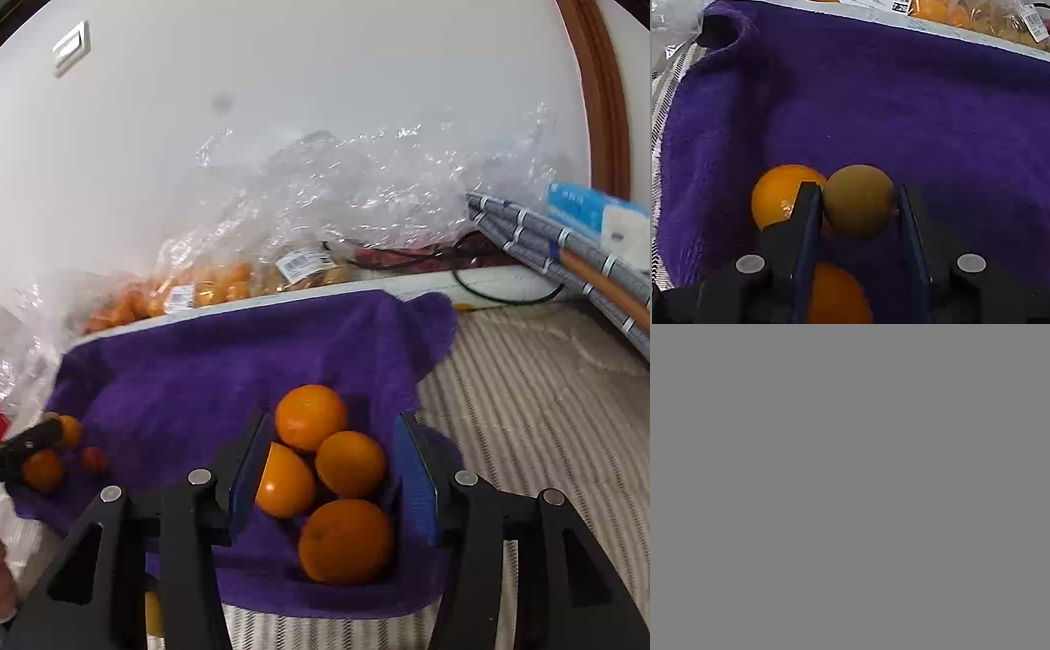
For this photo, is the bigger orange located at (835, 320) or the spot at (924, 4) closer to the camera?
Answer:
The bigger orange located at (835, 320).
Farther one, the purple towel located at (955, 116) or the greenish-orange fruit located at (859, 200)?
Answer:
The purple towel.
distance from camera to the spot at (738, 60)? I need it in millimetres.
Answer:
159 mm.
